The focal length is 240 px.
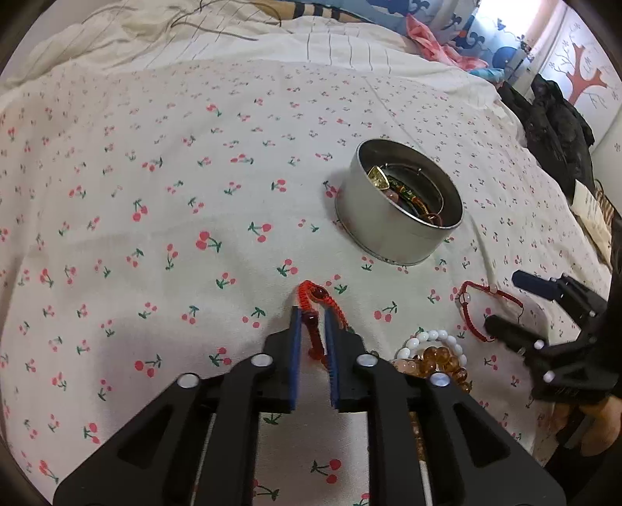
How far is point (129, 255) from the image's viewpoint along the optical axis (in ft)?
0.433

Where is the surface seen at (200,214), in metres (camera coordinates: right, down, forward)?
(-0.076, -0.028, 0.154)

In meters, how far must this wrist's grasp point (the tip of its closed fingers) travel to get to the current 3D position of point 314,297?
0.016

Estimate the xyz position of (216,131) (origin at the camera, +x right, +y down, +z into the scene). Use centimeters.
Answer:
(-9.0, -11.9, 19.9)

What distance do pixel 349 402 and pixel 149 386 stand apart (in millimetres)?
113

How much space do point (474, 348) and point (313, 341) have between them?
14.0cm

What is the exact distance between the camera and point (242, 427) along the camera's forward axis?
46 millimetres

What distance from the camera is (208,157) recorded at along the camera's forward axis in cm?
18.0

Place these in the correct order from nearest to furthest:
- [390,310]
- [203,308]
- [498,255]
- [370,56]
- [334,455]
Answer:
[334,455], [203,308], [390,310], [498,255], [370,56]

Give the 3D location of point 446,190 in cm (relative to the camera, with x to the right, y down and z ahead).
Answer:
(12.1, -5.6, 18.3)

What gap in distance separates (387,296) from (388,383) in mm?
101

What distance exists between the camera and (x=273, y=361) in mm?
76

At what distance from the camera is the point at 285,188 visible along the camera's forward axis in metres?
0.180

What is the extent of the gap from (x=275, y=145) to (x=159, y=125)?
0.125 metres

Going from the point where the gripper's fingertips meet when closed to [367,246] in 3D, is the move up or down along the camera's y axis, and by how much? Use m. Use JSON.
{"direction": "up", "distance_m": 0.040}

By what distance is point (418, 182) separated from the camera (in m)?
0.204

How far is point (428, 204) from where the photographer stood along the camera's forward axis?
0.196m

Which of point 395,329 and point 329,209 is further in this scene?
point 329,209

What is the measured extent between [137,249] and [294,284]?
0.370 ft

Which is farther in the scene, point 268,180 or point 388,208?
point 268,180

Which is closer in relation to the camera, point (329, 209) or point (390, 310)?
point (390, 310)

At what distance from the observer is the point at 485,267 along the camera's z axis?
194 mm

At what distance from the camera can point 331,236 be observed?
17.0 centimetres

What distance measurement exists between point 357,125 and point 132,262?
0.285 meters

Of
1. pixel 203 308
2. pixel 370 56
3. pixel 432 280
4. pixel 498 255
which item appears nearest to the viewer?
pixel 203 308

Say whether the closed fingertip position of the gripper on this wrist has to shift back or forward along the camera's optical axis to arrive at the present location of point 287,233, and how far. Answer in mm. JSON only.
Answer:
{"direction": "forward", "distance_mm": 31}

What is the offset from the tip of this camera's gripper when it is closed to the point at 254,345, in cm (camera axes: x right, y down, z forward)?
(-3.1, 1.7, -0.3)
